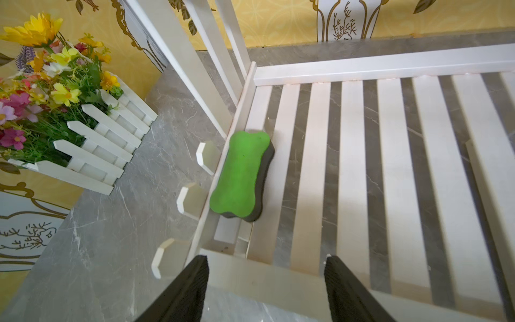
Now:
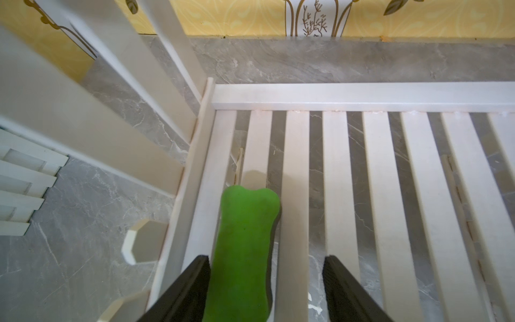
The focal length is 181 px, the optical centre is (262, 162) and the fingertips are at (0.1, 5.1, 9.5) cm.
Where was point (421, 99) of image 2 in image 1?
[430, 63]
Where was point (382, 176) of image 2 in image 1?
[391, 123]
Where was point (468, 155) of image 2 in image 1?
[475, 105]
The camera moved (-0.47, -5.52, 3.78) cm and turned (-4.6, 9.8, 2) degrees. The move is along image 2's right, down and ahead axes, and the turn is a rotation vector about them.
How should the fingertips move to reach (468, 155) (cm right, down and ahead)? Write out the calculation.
In image 1: (475, 105)
Lens distortion: small
With the camera's turn undone = (475, 105) rotated by (4.6, -9.8, -2) degrees = (415, 93)
Shift in y = 93 − 155 = -62 px
Pixels from centre = 93 − 162 = -69 px
Depth = (focal length × move down − pixels from centre × move ahead) / shift = (181 × (-5.52) − (-69) × 3.78) / (-62) = (-999.12 − (-260.82)) / (-62) = -738.3 / (-62) = 11.9 cm
Right of the camera = (x − centre x) × depth / focal length = (468 − 262) × 11.9 / 181 = 13.5 cm
Down from the camera = (y − centre y) × depth / focal length = (155 − 162) × 11.9 / 181 = -0.5 cm
From the fingertips = (right, down, depth) − fingertips = (13.5, -0.5, 11.9) − (0.1, 5.1, 9.5) = (13.4, -5.6, 2.4) cm
Is that point where the fingertips would close? no
